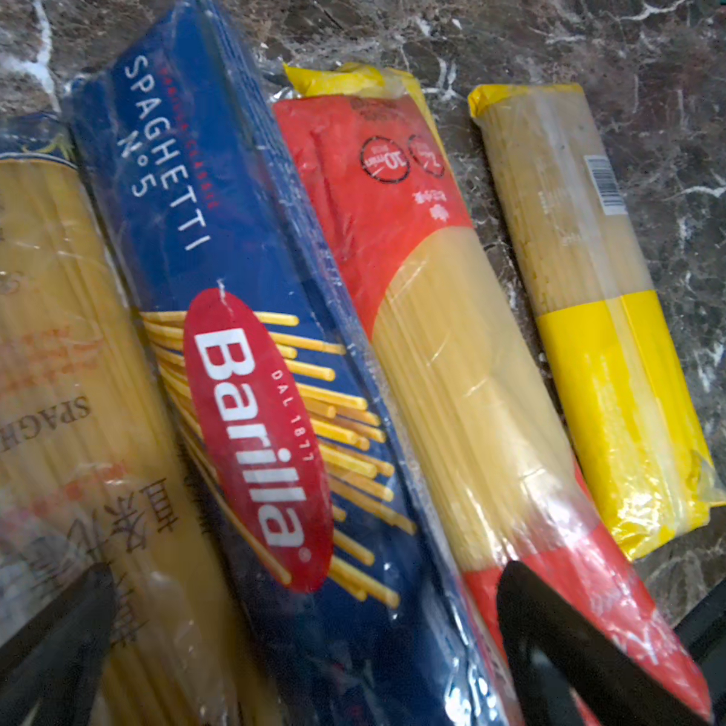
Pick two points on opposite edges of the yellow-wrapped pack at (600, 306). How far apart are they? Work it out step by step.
Real span ≈ 7.3 cm
Edges: (539, 329), (653, 288)
Span in the image = sqrt((653 - 539)^2 + (329 - 288)^2) = 121 px
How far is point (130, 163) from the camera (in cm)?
13.2
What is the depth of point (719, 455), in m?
0.27
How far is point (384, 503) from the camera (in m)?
0.11
